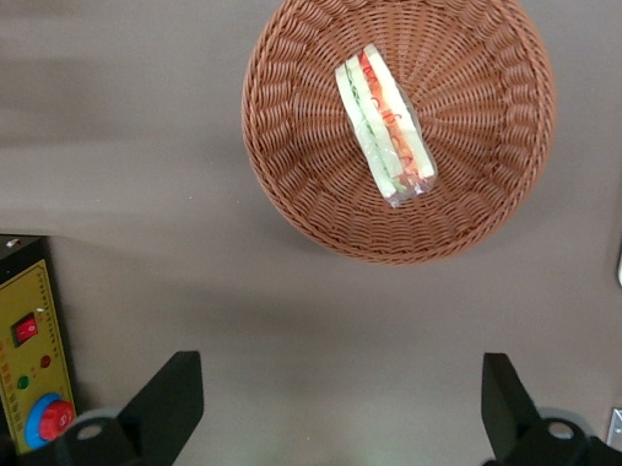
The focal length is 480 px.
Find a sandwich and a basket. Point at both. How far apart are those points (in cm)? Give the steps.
Sandwich: pixel (383, 128), depth ≈ 40.5 cm
Basket: pixel (501, 43), depth ≈ 44.7 cm
Difference across the image ≈ 14.1 cm
Depth difference = 44.7 - 40.5 = 4.2 cm
Straight-line distance = √(difference across the image² + depth difference²) = √(14.1² + 4.2²) = 14.7 cm
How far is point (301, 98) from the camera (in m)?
0.482
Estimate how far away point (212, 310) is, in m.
0.574
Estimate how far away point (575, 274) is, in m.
0.555
